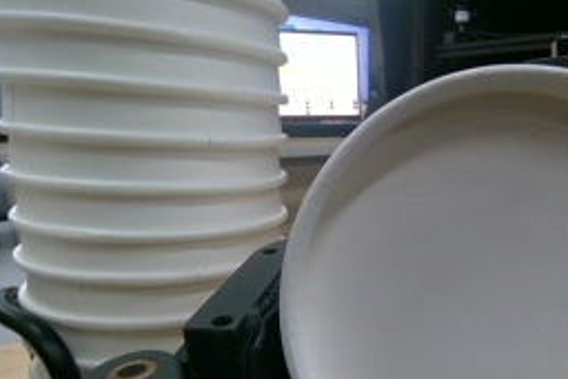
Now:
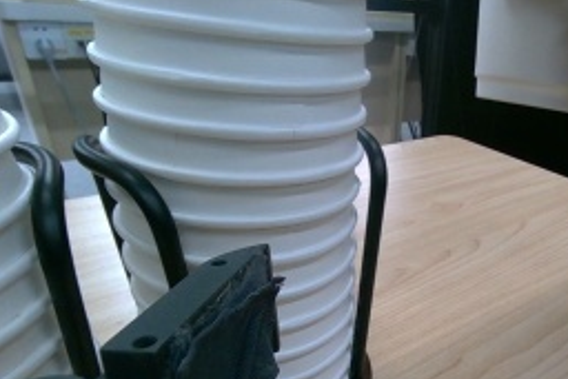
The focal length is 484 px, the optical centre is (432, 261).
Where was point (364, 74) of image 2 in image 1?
[278, 211]
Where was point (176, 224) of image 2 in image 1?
[80, 370]
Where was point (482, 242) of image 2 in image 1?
hidden
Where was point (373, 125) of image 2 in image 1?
hidden
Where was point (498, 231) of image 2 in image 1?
hidden
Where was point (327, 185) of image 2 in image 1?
hidden
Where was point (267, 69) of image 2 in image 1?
[168, 221]
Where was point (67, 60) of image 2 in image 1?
hidden
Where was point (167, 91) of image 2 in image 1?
[73, 248]
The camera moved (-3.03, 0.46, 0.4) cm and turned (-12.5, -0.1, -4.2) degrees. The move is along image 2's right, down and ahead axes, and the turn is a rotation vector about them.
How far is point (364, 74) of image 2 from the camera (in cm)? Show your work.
Match in image 1: (278, 211)
Lens distortion: small
Corrected for the turn = (278, 211) rotated by (12.5, 0.1, 4.2) degrees = (279, 88)
Disparity in x = 279 - 364 = -85 px
Pixels from centre = 279 - 432 = -153 px
Depth = (focal length * move right - pixels from centre * move ahead) / disparity = (484 * (-3.03) - (-153) * 0.4) / (-85) = (-1466.52 - (-61.2)) / (-85) = -1405.32 / (-85) = 16.5 cm
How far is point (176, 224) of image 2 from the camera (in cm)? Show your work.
Match in image 1: (80, 370)
Lens distortion: small
Corrected for the turn = (80, 370) rotated by (12.5, 0.1, 4.2) degrees = (85, 237)
Disparity in x = 85 - 176 = -91 px
Pixels from centre = 85 - 432 = -347 px
Depth = (focal length * move right - pixels from centre * move ahead) / disparity = (484 * (-3.03) - (-347) * 0.4) / (-91) = (-1466.52 - (-138.8)) / (-91) = -1327.72 / (-91) = 14.6 cm
